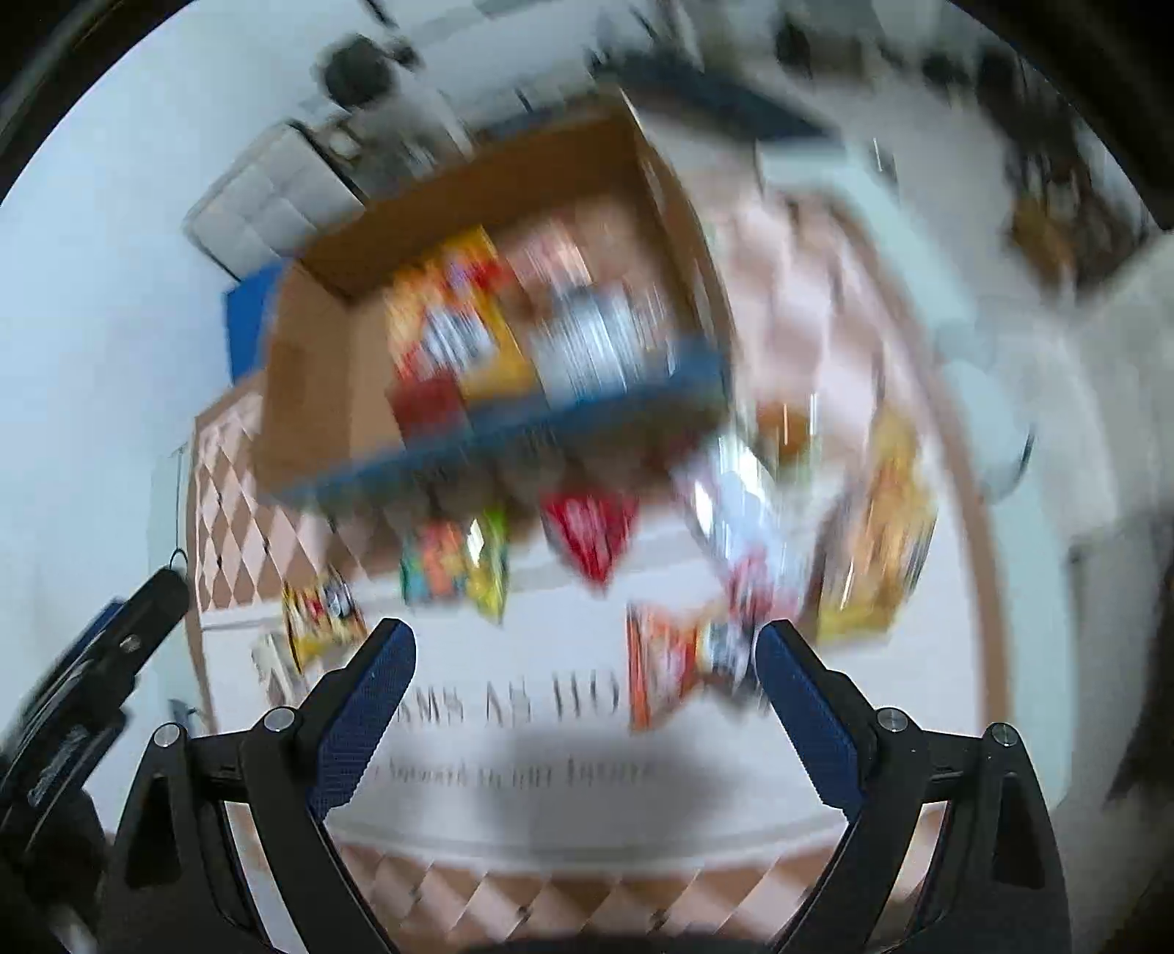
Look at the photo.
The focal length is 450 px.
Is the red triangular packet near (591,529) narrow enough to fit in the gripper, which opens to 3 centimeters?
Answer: no
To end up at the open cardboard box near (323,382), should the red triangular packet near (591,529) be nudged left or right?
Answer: left
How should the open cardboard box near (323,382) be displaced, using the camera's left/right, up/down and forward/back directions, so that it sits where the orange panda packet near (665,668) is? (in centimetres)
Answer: 28.3 right, 20.4 down, 10.0 back
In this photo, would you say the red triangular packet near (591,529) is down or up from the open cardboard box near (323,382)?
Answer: down
